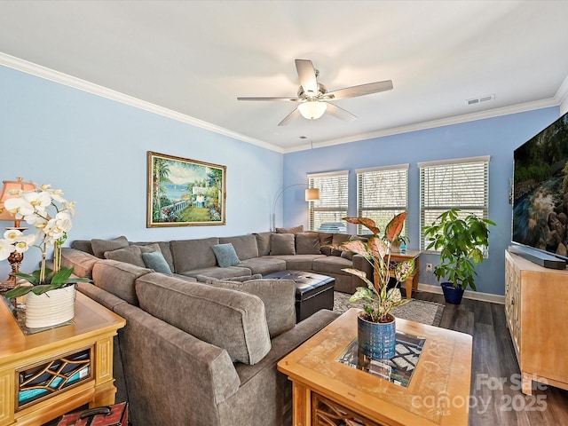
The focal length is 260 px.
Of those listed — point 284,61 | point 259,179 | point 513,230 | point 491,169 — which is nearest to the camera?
point 284,61

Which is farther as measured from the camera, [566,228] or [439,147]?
[439,147]

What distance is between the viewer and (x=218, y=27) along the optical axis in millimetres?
2100

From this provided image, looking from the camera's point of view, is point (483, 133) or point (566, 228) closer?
point (566, 228)

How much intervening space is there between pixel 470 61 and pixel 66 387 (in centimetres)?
388

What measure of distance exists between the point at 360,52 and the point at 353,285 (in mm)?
3154

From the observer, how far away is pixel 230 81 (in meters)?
2.94

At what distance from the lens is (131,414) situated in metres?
1.50

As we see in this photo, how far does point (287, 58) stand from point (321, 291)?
248cm

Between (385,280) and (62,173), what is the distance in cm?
345

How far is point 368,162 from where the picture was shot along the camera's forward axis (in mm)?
4973

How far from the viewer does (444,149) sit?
13.7 feet

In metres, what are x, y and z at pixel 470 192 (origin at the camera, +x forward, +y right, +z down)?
(3.97, 2.85, -0.32)

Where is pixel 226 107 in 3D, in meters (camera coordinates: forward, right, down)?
(3.71, -0.81, -1.50)

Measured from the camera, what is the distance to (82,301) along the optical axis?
159 centimetres

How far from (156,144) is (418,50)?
11.2 feet

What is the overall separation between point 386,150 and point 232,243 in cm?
325

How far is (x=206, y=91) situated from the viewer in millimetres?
3213

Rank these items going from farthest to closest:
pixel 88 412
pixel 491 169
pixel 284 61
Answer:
pixel 491 169 → pixel 284 61 → pixel 88 412

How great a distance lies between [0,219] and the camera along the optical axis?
2.19 metres

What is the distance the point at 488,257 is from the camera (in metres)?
3.82

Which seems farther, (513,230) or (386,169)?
(386,169)

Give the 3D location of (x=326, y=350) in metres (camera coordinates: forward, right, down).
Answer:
(1.32, 0.21, 0.70)
